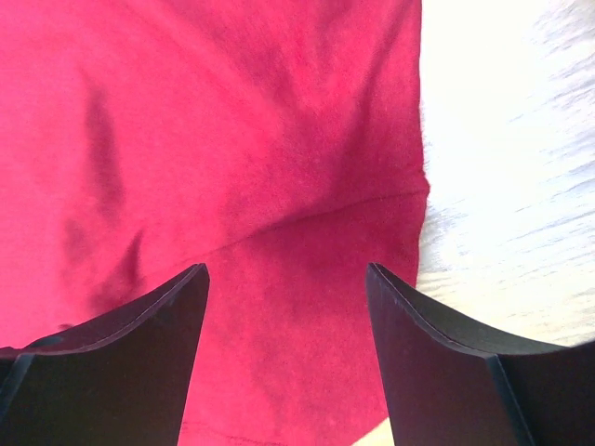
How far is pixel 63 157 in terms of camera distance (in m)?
0.185

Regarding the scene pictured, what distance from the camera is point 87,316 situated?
0.191 metres

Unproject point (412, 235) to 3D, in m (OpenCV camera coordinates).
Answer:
(0.050, 0.005, 0.164)

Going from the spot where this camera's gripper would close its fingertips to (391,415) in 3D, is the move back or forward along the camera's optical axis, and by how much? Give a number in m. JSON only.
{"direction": "back", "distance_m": 0.039}

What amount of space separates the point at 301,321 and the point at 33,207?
0.521ft

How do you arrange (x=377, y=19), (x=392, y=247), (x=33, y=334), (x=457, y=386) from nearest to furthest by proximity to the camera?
(x=457, y=386), (x=377, y=19), (x=392, y=247), (x=33, y=334)

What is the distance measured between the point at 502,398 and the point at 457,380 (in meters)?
0.010

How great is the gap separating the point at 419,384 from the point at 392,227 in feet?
0.296

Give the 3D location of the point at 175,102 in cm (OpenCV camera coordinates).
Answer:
(-5.7, -5.6, 16.5)

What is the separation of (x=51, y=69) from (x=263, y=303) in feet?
0.502

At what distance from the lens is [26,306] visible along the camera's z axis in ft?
0.723

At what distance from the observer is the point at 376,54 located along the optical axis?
0.143m

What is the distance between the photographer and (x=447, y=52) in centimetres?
13.9

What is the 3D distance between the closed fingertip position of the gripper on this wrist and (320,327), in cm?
5.3

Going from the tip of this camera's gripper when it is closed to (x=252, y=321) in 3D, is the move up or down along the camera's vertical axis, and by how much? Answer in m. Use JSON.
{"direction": "down", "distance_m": 0.032}

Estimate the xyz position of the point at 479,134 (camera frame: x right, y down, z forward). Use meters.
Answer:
(0.072, -0.036, 0.146)

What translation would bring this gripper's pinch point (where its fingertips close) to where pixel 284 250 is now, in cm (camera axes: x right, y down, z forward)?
(-0.2, -0.7, 2.9)

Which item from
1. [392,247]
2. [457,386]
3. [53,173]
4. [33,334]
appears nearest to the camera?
[457,386]

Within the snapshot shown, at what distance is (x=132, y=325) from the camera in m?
0.086

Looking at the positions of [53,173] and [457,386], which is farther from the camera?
[53,173]

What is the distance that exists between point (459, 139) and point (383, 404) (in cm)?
14.0

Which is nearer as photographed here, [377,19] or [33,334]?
[377,19]

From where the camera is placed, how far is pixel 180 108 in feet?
0.543

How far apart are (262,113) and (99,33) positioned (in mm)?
83

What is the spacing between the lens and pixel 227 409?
0.706 feet

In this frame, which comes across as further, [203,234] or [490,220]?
[203,234]

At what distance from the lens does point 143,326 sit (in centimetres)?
8.9
